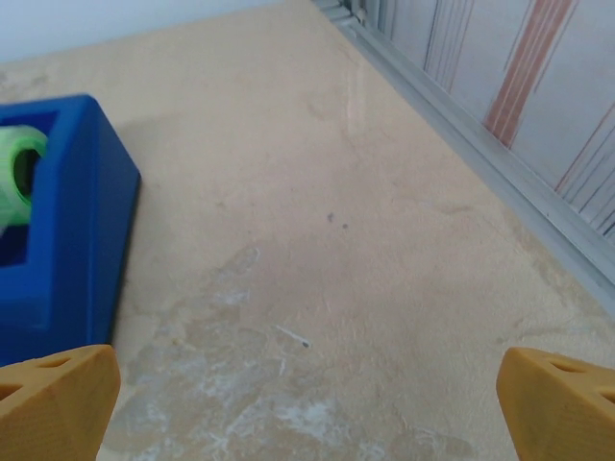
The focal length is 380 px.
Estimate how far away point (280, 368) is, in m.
0.18
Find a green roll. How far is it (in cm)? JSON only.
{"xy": [22, 143], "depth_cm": 16.9}
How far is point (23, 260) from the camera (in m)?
0.17
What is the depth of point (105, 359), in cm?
9.0
